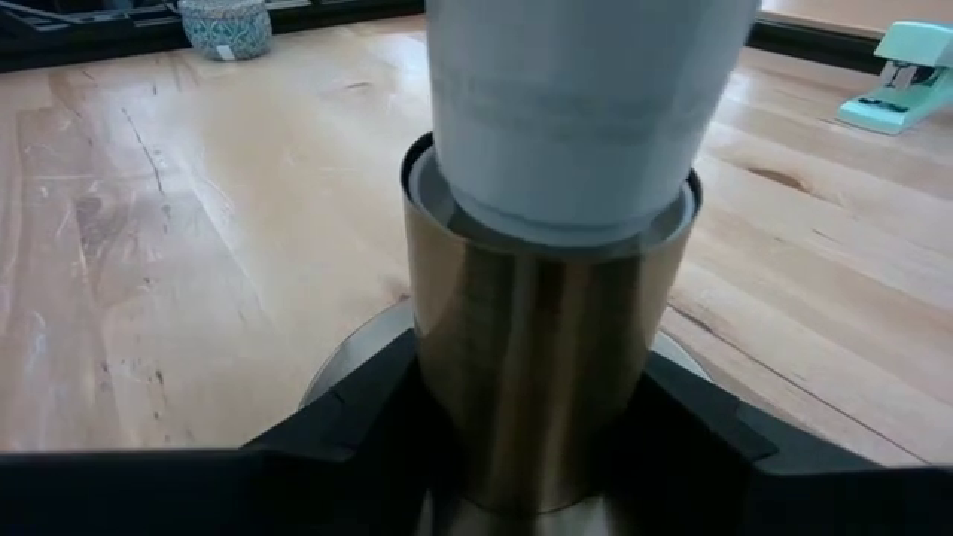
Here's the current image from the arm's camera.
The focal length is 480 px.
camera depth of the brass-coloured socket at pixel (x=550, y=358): 6.3 cm
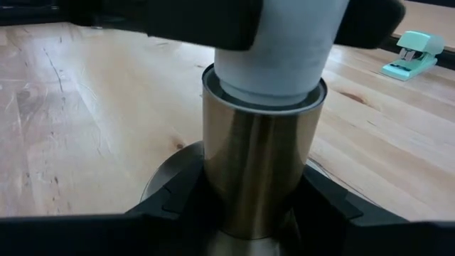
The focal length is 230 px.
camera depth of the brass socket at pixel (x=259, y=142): 6.4 cm
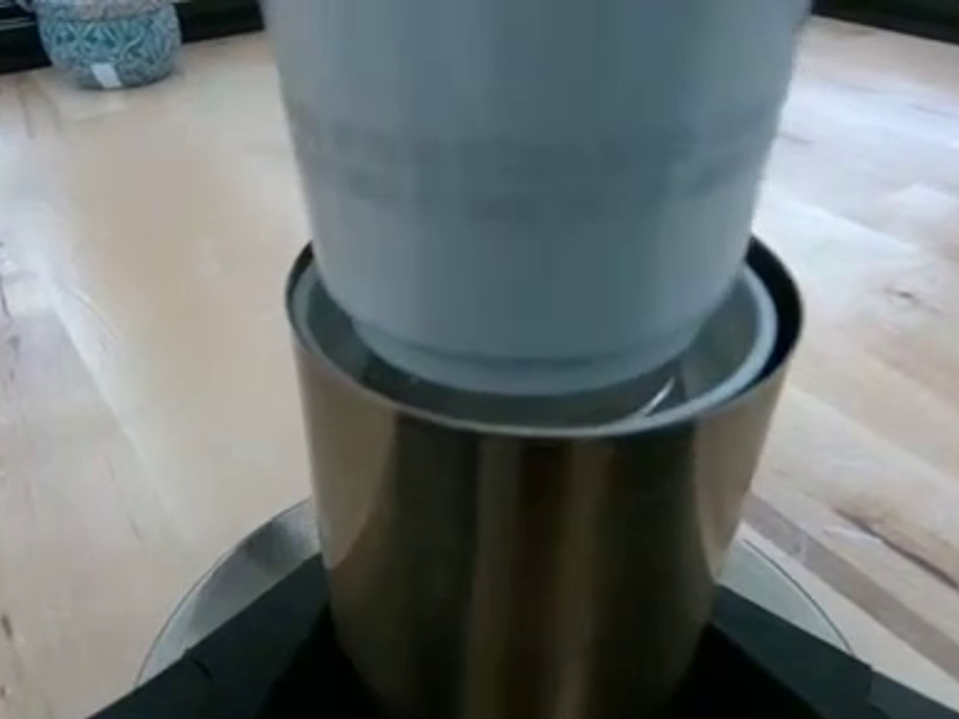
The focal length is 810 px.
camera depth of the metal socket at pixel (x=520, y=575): 6.3 cm
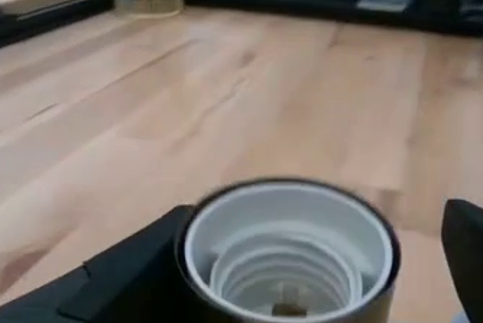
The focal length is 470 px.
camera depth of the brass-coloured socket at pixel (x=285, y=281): 9.8 cm
